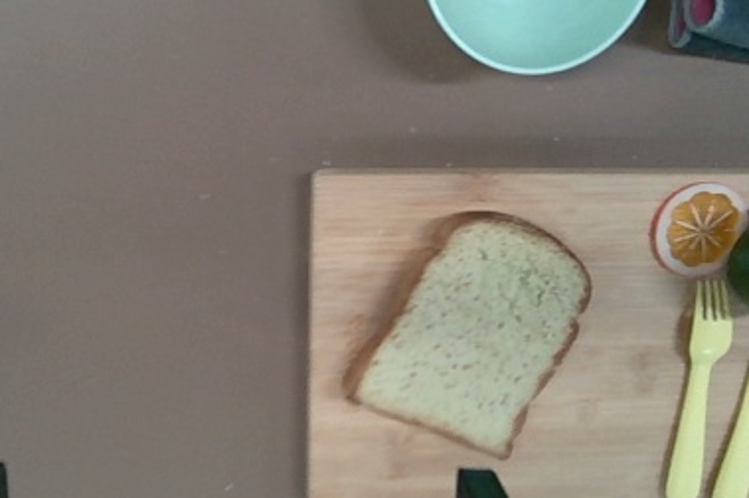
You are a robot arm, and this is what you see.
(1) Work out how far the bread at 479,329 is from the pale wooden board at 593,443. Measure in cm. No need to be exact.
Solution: 13 cm.
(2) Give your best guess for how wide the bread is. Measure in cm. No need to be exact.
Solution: 11 cm.
